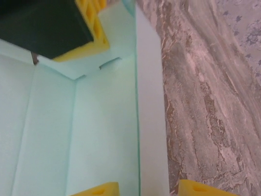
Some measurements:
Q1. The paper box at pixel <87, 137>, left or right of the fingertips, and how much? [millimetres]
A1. 50 millimetres left, roughly.

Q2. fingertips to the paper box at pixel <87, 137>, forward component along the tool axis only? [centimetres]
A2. About 6.8 centimetres, forward only.

